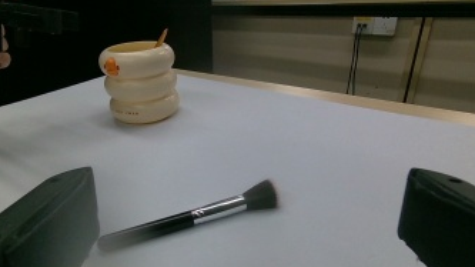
Is the holder at (137, 83) more than 0.04m in width?
yep
What's the distance to the holder at (137, 83) from the camera position? No need to be exact. Answer in a sentence.
Along the camera's viewing axis, the holder at (137, 83) is 0.40m out.
